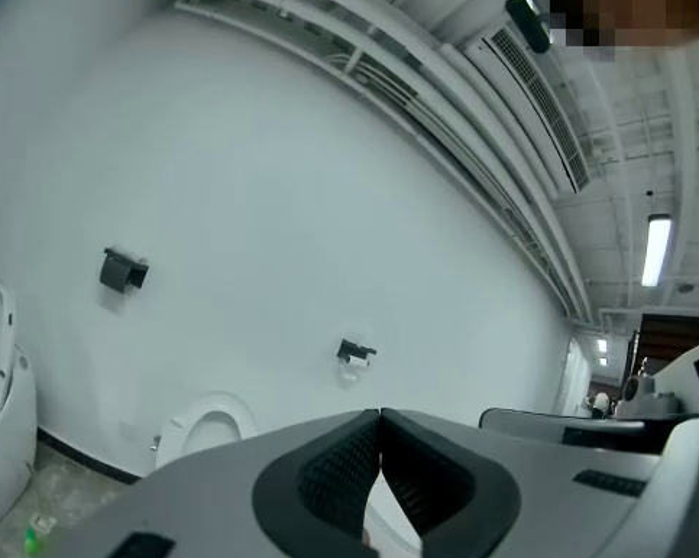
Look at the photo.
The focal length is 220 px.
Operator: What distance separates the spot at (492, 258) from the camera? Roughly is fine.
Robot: 1655 mm
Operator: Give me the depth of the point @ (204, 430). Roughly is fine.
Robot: 557 mm
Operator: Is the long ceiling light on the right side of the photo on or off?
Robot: The ceiling light is on.
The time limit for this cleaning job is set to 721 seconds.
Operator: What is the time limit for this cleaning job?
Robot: The time limit is 721 seconds.
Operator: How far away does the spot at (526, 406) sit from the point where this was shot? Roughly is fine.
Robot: 1991 mm
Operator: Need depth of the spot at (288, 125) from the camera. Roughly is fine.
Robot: 1023 mm
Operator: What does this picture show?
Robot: A wide, tilted view past a gripper's dark jaws shows a white-walled room with toilets, wall-mounted paper holders, and exposed pipes and an air-conditioning unit near the ceiling.
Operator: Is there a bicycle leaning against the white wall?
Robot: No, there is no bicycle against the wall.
